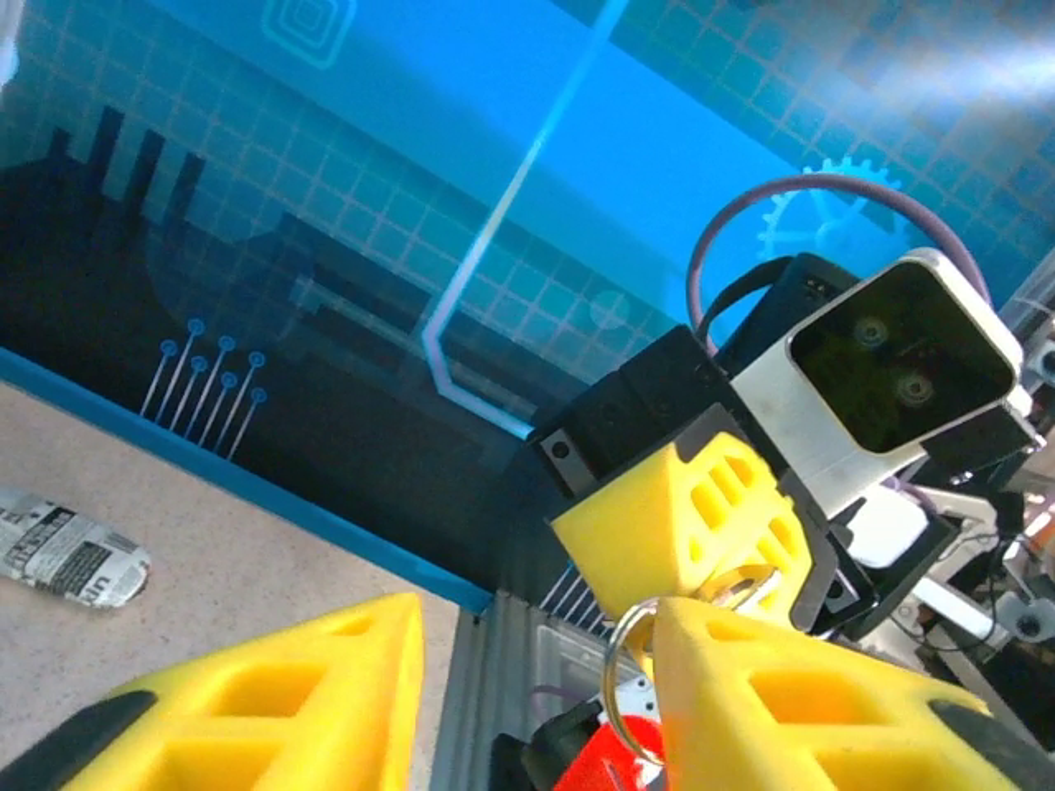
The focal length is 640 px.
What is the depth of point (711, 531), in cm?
13.3
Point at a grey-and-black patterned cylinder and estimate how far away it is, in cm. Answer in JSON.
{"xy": [66, 552], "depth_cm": 49.9}
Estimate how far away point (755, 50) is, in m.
0.596
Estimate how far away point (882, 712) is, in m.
0.061
